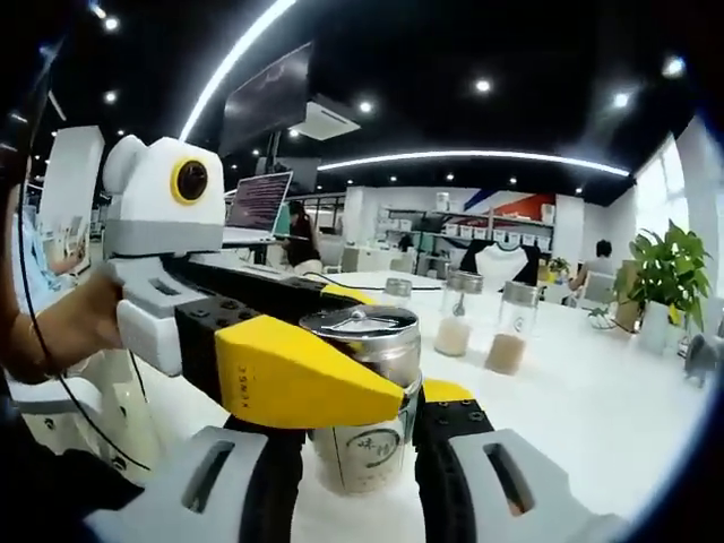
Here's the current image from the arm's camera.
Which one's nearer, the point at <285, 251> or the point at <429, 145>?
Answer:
the point at <285, 251>
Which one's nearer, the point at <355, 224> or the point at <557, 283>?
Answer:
the point at <557, 283>
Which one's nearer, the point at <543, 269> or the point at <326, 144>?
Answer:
the point at <543, 269>
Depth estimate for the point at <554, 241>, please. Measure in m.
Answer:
3.54 m
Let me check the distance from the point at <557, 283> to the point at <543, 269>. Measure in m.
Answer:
0.26 m
